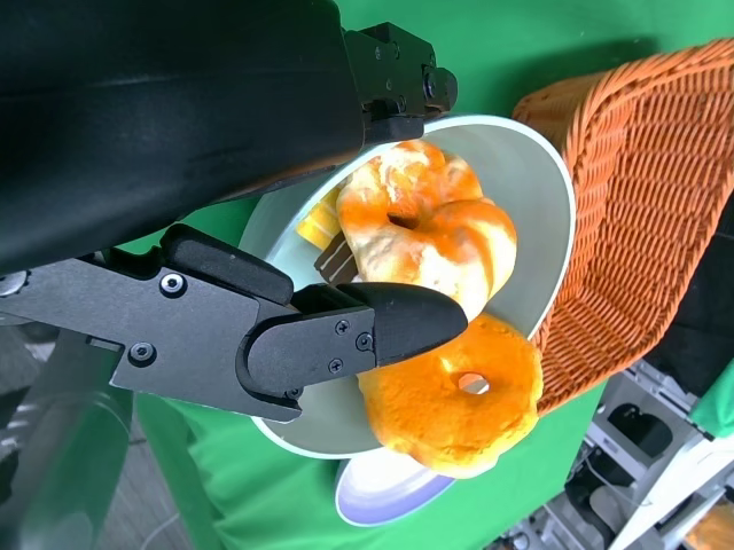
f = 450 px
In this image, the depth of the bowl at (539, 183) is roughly 25.2 cm.
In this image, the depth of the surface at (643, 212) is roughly 39.6 cm.
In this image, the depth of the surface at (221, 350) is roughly 10.0 cm.
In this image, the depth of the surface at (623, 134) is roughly 37.2 cm.
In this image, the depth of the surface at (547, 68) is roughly 30.6 cm.
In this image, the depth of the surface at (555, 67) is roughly 30.9 cm.
